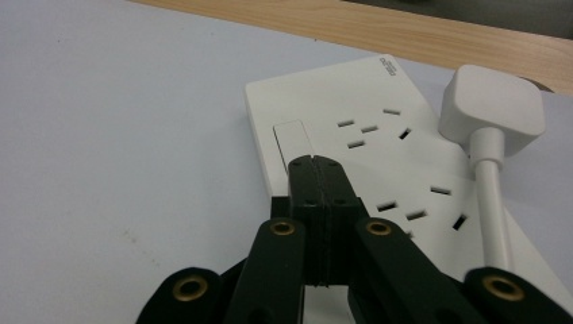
- depth from camera for pixel (426, 158)
Give it in cm. Round it. Answer in a sentence.
- Pixel (426, 158) lies at roughly 12 centimeters from the camera.
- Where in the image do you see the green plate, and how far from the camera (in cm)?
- I can't spot any green plate.
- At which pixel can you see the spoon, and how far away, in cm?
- I can't see the spoon here.
- Find the white plug. Give the pixel, then the depth in cm.
- (492, 107), 12 centimeters
- Give me the range from the camera to pixel (133, 186). Give it in cm. Round it. Answer in a sentence.
- Pixel (133, 186) has a depth from the camera of 15 centimeters.
